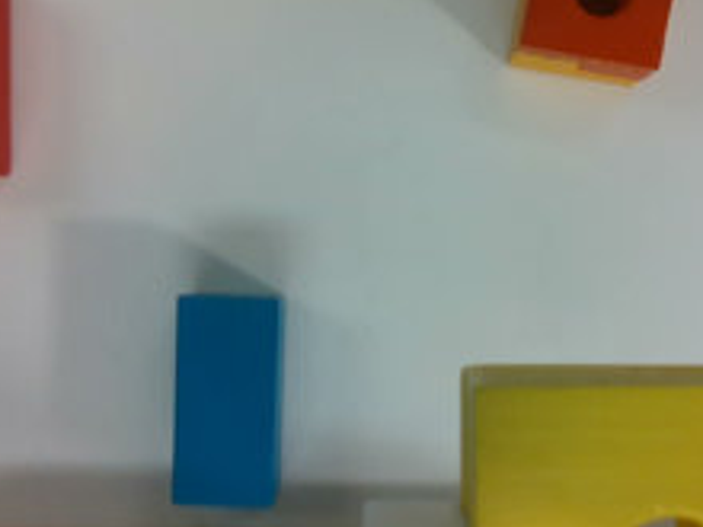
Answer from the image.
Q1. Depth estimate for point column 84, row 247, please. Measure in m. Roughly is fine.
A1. 0.31

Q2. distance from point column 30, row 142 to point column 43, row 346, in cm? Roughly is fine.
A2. 6

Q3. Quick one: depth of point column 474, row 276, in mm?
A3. 305

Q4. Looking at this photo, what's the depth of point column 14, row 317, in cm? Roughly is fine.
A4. 31

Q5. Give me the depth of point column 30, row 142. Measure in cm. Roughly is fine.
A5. 31

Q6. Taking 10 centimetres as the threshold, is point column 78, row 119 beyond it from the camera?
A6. yes

